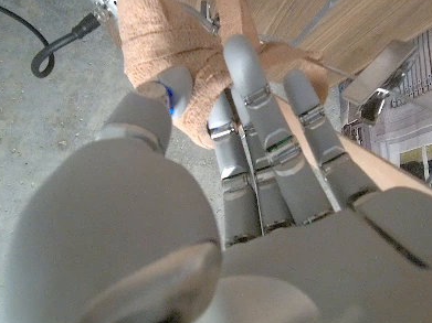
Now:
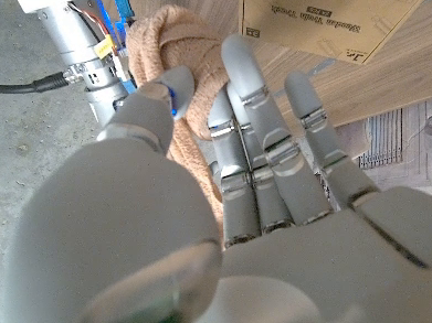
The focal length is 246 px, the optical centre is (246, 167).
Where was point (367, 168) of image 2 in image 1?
[400, 105]
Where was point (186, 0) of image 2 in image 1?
out of view
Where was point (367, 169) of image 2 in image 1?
[400, 106]
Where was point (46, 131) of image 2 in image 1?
[80, 125]
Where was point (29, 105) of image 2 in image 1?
[60, 102]
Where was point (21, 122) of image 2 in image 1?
[57, 120]
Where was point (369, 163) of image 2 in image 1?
[403, 98]
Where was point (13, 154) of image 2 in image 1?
[56, 150]
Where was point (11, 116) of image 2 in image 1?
[47, 115]
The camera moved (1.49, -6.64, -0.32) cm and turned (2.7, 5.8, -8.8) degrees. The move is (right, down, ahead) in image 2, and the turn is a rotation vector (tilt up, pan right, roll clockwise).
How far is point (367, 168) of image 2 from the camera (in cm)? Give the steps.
Match in image 1: (400, 105)
Lens distortion: small, but non-square pixels can throw off triangulation
Depth by eye ≈ 71.5 cm
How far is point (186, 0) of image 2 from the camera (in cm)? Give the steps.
Match in image 1: out of view, so can't triangulate
Depth by eye ≈ 43.4 cm
